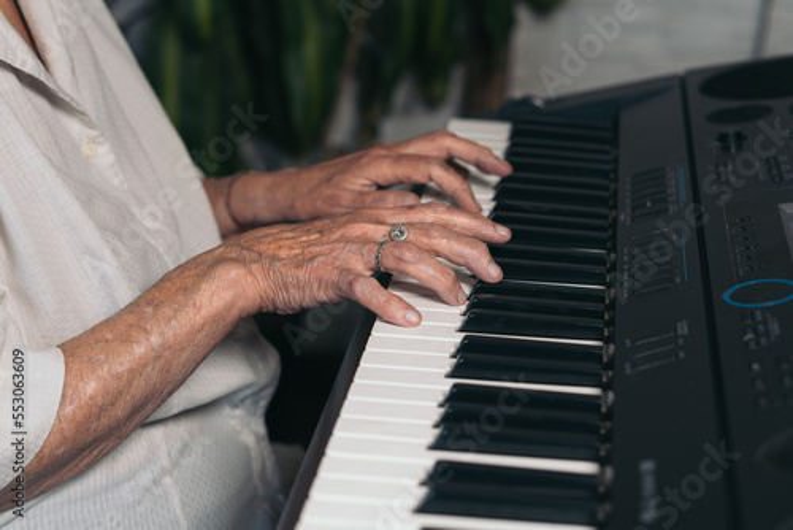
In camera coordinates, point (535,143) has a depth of 1081 mm.
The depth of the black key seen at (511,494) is 742 mm.
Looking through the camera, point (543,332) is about 851 mm away.
